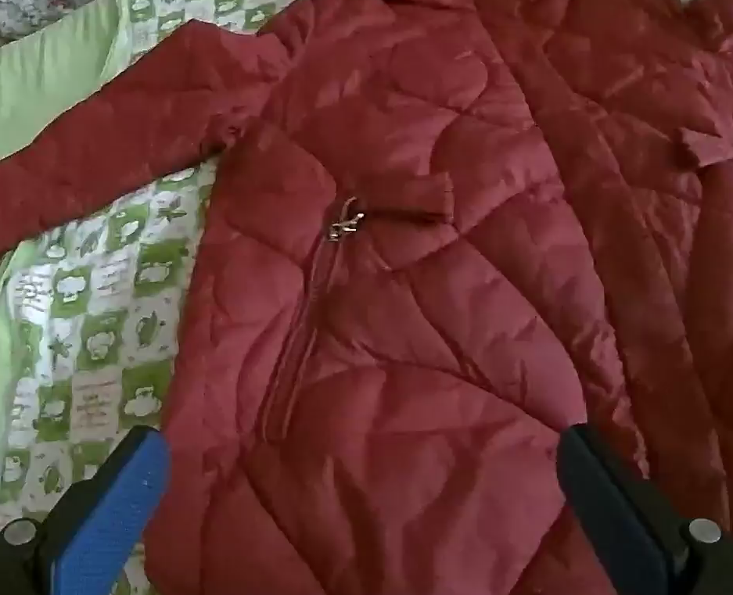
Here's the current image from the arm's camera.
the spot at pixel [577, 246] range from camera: 0.250 metres
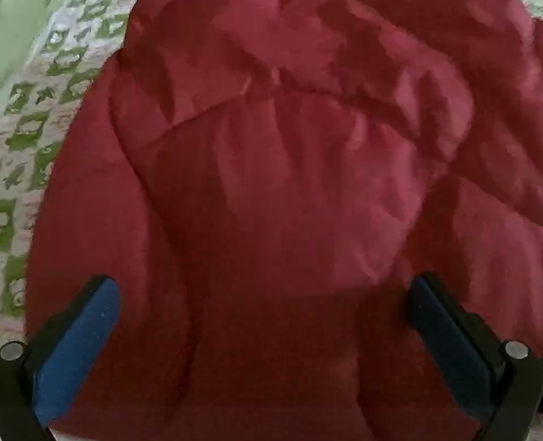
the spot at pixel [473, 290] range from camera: 0.110 metres
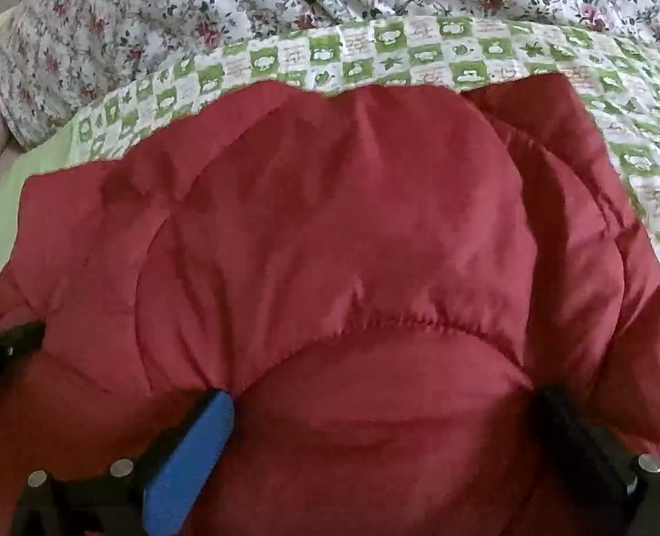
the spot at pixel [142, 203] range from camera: 0.157 metres
